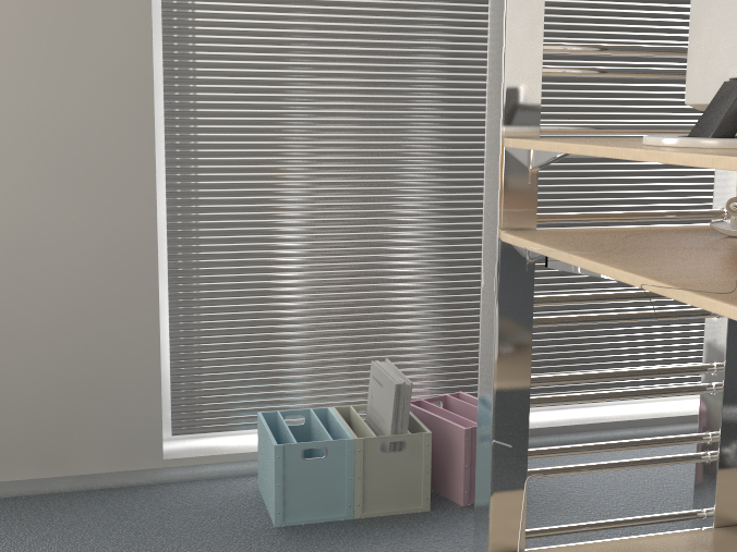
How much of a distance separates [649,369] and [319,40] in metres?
1.19

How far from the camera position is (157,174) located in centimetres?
247

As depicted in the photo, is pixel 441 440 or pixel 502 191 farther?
pixel 441 440

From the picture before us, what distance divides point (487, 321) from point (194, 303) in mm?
1002

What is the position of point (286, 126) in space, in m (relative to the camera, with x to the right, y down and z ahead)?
(-0.21, -0.38, 2.47)

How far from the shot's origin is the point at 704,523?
1913mm

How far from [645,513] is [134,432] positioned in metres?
1.26

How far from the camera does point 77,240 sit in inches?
90.8

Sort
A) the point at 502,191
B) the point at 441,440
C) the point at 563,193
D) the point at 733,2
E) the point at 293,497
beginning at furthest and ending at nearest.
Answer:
1. the point at 563,193
2. the point at 441,440
3. the point at 293,497
4. the point at 502,191
5. the point at 733,2

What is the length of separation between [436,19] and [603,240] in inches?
46.4

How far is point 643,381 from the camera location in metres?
2.87

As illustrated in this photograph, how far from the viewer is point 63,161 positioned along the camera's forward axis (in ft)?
7.44

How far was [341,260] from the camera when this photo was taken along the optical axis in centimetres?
256

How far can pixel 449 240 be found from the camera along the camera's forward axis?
263cm

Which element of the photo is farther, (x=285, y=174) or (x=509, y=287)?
(x=285, y=174)

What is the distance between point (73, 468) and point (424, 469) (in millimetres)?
872

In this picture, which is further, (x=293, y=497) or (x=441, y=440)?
(x=441, y=440)

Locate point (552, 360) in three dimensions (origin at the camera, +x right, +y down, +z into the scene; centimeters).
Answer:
(53, 24, 278)

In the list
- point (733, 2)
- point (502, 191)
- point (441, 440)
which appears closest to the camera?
point (733, 2)

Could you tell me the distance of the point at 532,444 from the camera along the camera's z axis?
8.85ft

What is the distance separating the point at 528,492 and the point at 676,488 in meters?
0.38

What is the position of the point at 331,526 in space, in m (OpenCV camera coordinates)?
(-0.08, 0.57, 2.19)

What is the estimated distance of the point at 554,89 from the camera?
2.64 meters
